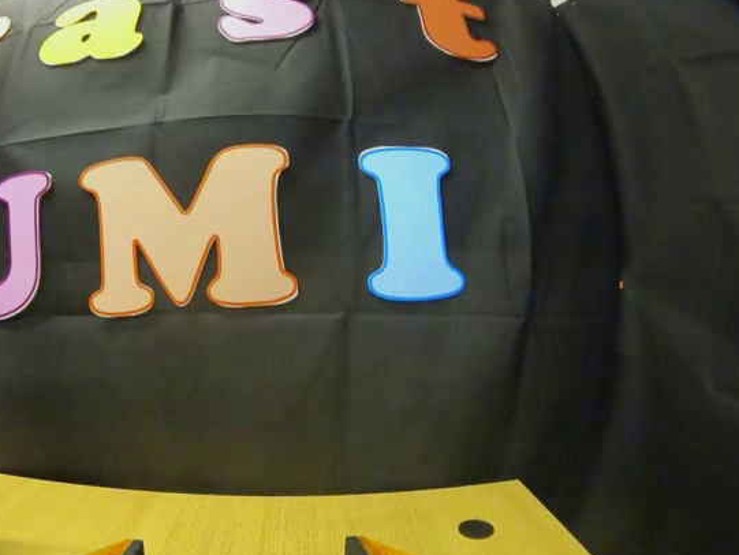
The difference in camera distance, point (198,294) minus point (62,532), is 0.239 m.
Point (425,501) sits 0.629 m from the camera.
distance from point (626,357) to point (425,501) is roughly 0.500 m
Measured from the camera, point (445,280) is 0.721 m away.
As for point (626,357) and point (22,291), the farther away is point (626,357).
Relative to the camera, point (519,218) sits at a depth of 0.754 m.
